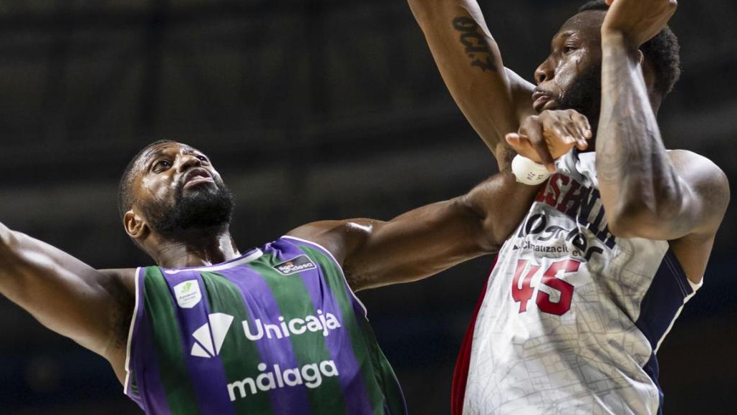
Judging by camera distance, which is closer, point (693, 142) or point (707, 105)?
point (693, 142)

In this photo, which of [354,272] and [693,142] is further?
[693,142]

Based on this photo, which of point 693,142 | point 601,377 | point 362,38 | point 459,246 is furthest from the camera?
point 362,38

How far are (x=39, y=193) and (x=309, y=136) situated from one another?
3055mm

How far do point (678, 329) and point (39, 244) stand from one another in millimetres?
14493

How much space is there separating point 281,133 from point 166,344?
11.0m

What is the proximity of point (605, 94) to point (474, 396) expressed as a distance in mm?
954

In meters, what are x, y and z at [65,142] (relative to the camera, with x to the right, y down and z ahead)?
(-3.65, -0.78, 15.91)

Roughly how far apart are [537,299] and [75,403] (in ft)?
46.0

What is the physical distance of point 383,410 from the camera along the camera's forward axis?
4115 mm

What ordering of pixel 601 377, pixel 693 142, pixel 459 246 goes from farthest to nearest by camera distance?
1. pixel 693 142
2. pixel 459 246
3. pixel 601 377

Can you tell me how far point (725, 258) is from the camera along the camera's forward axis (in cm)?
1540

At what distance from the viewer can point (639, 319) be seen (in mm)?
3739

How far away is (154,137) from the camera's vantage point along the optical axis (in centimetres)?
1507

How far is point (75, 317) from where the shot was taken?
3906mm

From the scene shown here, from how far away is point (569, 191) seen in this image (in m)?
3.93

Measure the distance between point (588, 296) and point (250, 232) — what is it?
46.5 feet

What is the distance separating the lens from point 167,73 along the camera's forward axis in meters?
16.8

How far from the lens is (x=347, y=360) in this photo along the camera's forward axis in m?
4.11

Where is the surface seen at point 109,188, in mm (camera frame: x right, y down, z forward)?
(-2872, -206, 14668)

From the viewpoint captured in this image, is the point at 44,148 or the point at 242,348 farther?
the point at 44,148

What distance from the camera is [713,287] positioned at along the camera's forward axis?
1558 cm

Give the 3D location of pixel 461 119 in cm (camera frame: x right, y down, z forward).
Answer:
(110, -104, 1575)
